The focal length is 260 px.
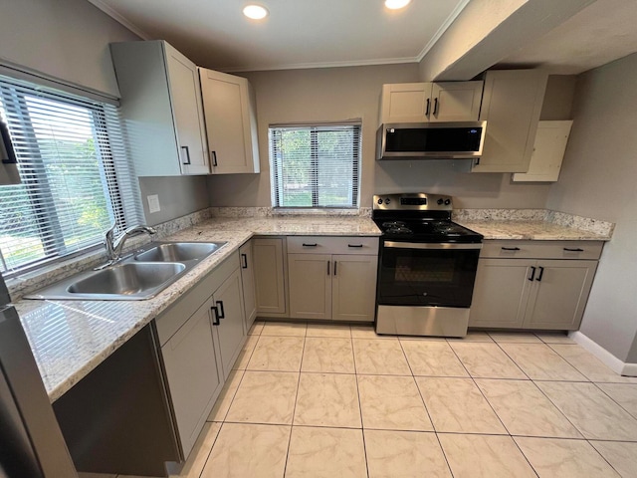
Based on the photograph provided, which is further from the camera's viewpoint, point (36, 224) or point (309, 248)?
point (309, 248)

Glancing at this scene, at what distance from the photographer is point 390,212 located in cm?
265

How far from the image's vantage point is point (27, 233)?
1252 mm

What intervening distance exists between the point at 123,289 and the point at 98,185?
67cm

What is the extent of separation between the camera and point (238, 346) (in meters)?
1.98

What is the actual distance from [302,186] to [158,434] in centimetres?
224

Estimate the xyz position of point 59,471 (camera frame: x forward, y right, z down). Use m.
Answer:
(0.56, -0.56, 0.50)

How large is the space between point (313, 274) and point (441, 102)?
1800 mm

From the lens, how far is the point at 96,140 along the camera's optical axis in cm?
161

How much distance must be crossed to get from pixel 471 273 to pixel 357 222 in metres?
1.06

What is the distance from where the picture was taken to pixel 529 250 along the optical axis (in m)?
2.13

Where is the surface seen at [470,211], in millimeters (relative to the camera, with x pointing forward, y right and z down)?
(2666, 1547, -279)

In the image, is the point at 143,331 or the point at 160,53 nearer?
the point at 143,331

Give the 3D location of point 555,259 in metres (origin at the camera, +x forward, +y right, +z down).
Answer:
(2.13, 1.93, 0.17)

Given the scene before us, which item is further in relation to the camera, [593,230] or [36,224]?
[593,230]

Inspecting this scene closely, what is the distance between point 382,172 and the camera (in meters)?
2.65

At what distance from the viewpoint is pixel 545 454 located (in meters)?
1.38

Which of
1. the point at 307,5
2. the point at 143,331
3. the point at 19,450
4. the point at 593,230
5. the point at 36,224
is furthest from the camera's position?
the point at 593,230

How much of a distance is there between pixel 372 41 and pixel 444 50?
1.80 feet

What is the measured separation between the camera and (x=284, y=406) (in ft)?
5.44

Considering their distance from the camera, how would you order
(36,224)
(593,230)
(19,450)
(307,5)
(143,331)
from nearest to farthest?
1. (19,450)
2. (143,331)
3. (36,224)
4. (307,5)
5. (593,230)

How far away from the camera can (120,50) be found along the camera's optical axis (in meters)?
1.62

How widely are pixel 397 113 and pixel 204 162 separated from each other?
1.65 m
